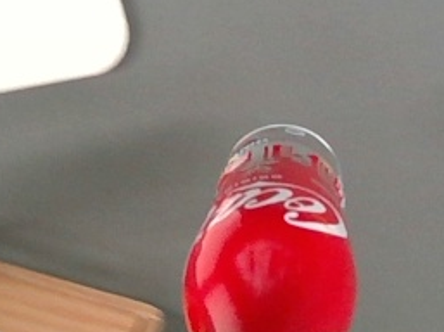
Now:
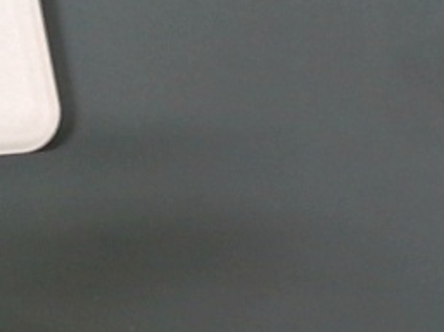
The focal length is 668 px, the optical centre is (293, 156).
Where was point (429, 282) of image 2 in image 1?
out of view
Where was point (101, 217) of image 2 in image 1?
[173, 131]
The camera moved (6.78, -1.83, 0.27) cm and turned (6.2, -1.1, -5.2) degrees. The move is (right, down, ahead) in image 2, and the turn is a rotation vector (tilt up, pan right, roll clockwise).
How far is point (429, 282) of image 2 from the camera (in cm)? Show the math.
Match in image 1: out of view, so can't triangulate
Depth ≈ 54.0 cm
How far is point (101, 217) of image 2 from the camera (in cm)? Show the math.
Match in image 1: (173, 131)
Lens distortion: small
Without the rotation = (173, 131) rotated by (-6.2, 1.1, 5.2) degrees = (186, 193)
Shift in x = 186 - 101 = 85 px
Pixels from centre = 186 - 293 = -107 px
Depth = (focal length × move right - pixels from centre × move ahead) / shift = (668 × 6.78 - (-107) × 0.27) / 85 = (4529.04 - (-28.89)) / 85 = 4557.93 / 85 = 53.6 cm
